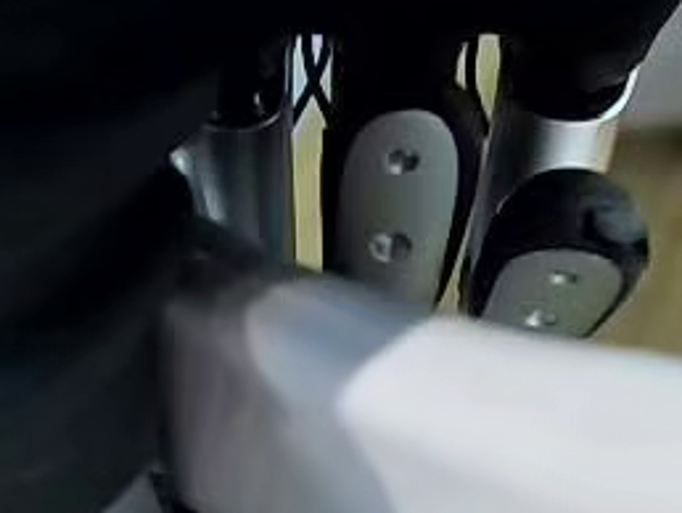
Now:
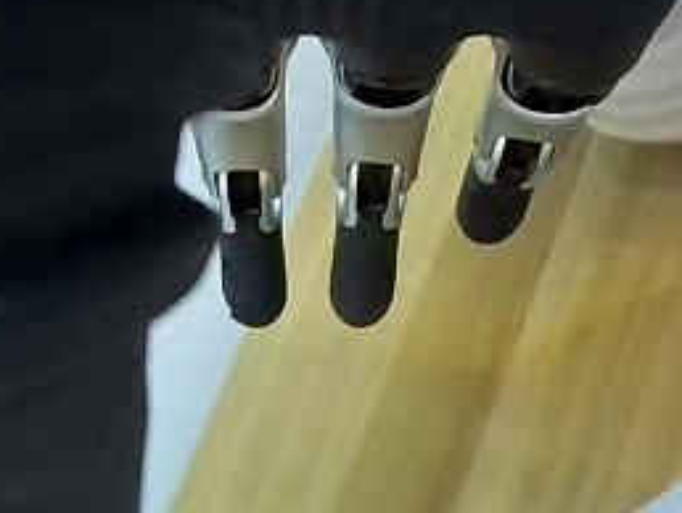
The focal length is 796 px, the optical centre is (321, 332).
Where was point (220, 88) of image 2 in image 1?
on the gripper
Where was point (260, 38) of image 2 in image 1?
on the gripper
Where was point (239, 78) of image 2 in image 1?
on the gripper
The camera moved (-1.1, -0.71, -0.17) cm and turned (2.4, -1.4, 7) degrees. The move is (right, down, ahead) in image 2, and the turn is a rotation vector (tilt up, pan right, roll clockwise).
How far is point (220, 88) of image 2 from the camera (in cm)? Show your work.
In image 1: it moves with the camera, so can't triangulate
Depth ≈ 6.0 cm
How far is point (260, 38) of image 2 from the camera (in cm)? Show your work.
In image 1: it moves with the camera, so can't triangulate
Depth ≈ 6.6 cm
